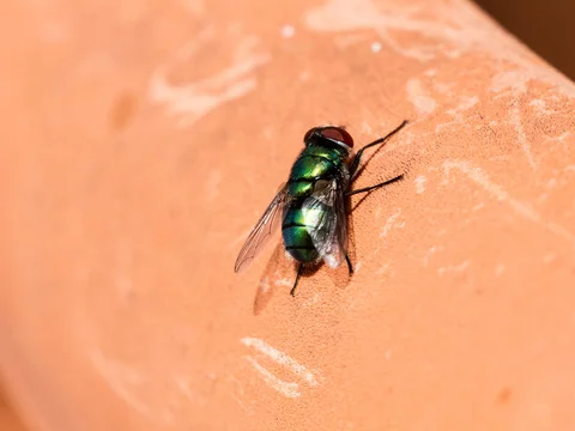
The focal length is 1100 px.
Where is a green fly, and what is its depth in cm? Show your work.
Position in the image: (314, 202)
Edges: (237, 272), (405, 120)
Size in the image = √((405 - 237)² + (272 - 120)²) = 227 px
Physical size ≈ 1.5 cm
Distance from the camera = focal length · physical size / size in the image = 1100 · 1.5 / 227 = 7.3 cm
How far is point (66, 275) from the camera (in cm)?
8.1
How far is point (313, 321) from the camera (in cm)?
6.7
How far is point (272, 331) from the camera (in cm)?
6.8
